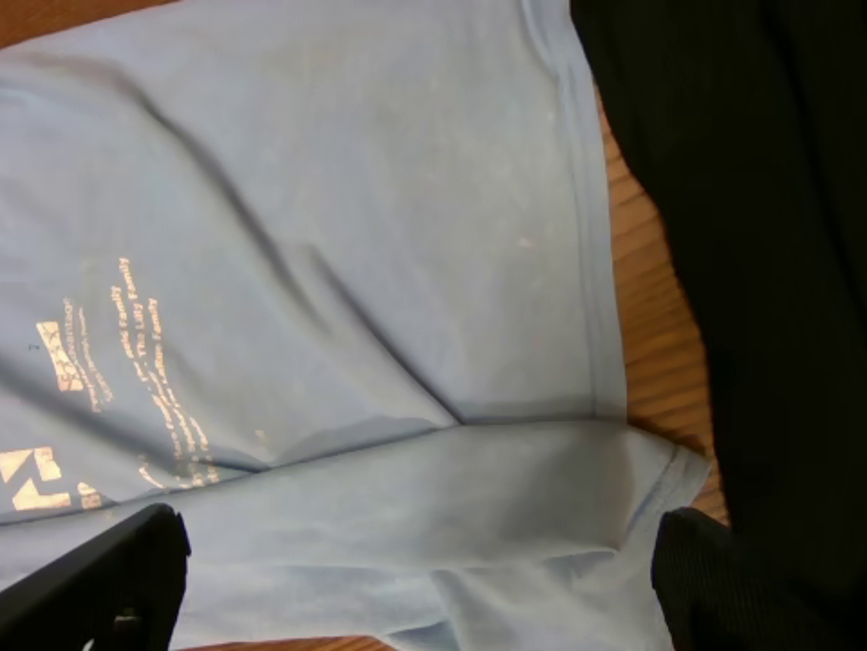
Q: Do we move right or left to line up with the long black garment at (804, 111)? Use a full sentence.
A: Aligning the TCP with the long black garment at (804, 111) requires a shift to the right.
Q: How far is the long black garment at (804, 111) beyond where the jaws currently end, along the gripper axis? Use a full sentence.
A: Projected onto the approach axis, the distance from the fingertips to the long black garment at (804, 111) comes to 157 mm.
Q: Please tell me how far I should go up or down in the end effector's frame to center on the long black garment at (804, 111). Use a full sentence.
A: In gripper coordinates, the vertical correction needed to align with the long black garment at (804, 111) is 53 mm up.
